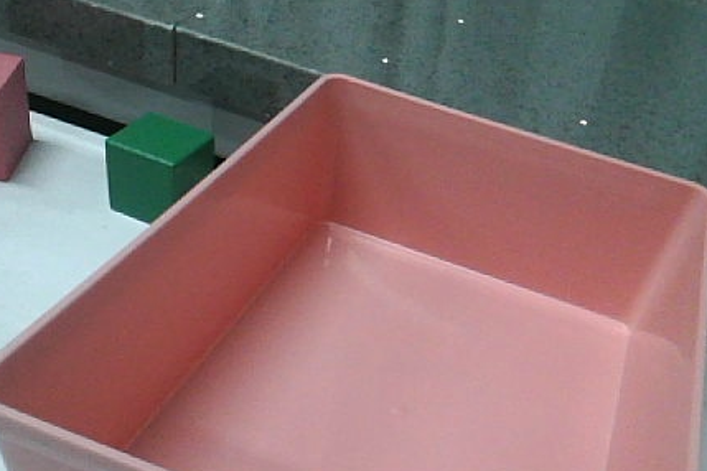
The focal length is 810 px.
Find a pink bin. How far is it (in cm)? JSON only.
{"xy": [437, 305], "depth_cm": 49.8}
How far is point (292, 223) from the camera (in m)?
0.49
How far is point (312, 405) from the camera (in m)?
0.41
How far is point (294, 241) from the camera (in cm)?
50.6
